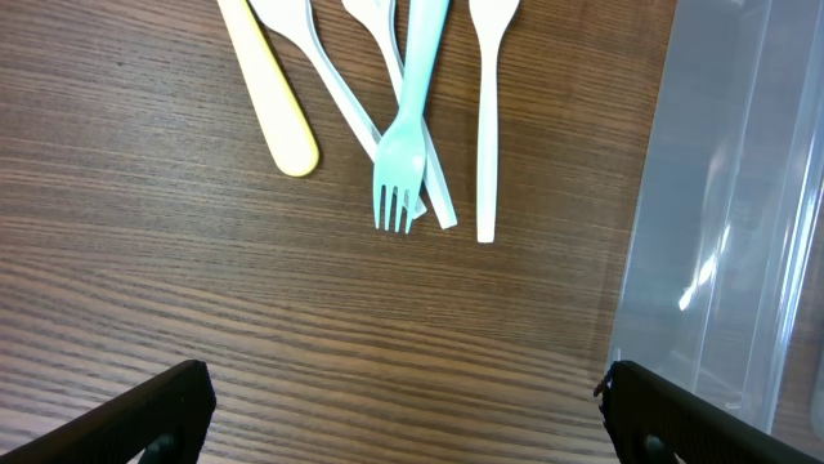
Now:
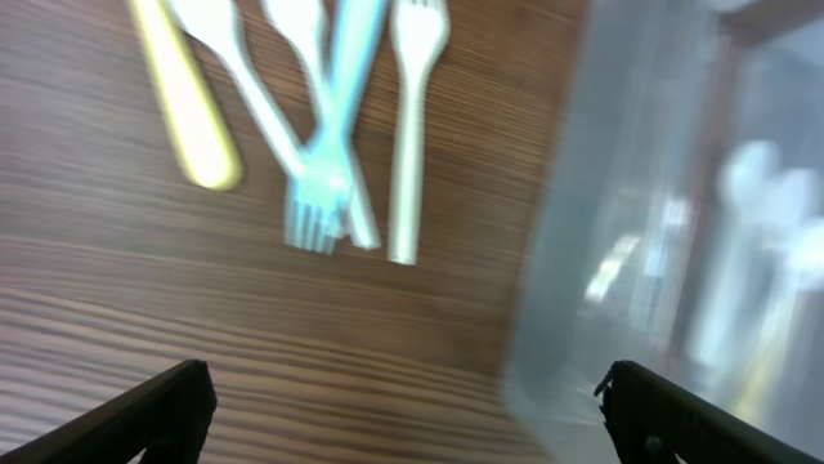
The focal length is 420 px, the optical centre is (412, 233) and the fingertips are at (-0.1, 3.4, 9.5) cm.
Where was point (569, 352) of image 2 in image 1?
[679, 335]
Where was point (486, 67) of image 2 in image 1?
[566, 30]
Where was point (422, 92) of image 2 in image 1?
[497, 62]
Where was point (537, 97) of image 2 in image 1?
[626, 57]
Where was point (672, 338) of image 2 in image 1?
[814, 321]
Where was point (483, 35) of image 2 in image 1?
out of view
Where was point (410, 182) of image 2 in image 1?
[489, 160]
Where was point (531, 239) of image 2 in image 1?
[625, 212]
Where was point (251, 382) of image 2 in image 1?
[338, 362]
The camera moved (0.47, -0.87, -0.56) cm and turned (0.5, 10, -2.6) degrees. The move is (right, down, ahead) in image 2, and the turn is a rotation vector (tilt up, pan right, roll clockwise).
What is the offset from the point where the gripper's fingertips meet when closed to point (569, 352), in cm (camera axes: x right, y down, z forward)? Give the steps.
Match in image 1: (679, 335)
Lens distortion: small, but the shift is too small to rely on once the turn is undone
Depth by eye ≈ 25.7 cm
Right of the camera ≈ 9.7 cm
Down from the camera ≈ 7.4 cm
Offset = (right, down, depth) - fingertips = (9.7, 7.4, 25.7) - (-0.1, 3.4, 9.5) = (9.8, 4.0, 16.2) cm
Would the fingertips close on that exact spot? no
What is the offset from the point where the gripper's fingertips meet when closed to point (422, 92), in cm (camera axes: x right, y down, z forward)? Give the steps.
Match in image 1: (497, 62)
Lens distortion: small
Corrected for the turn = (497, 62) rotated by (-0.5, -10, 2.6) degrees = (430, 72)
Disparity in y = 72 - 92 = -20 px
Pixels from centre = 72 - 233 = -161 px
Depth = (focal length · move down - pixels from centre · move ahead) / disparity = (420 · (-0.87) - (-161) · (-0.56)) / (-20) = (-365.4 - 90.16) / (-20) = -455.56 / (-20) = 22.8 cm
Right of the camera = (x - centre x) · depth / focal length = (422 - 412) · 22.8 / 420 = 0.5 cm
Down from the camera = (y - centre y) · depth / focal length = (92 - 233) · 22.8 / 420 = -7.7 cm
Offset = (right, down, depth) - fingertips = (0.5, -7.7, 22.8) - (-0.1, 3.4, 9.5) = (0.6, -11.1, 13.3) cm
Would the fingertips close on that exact spot? no
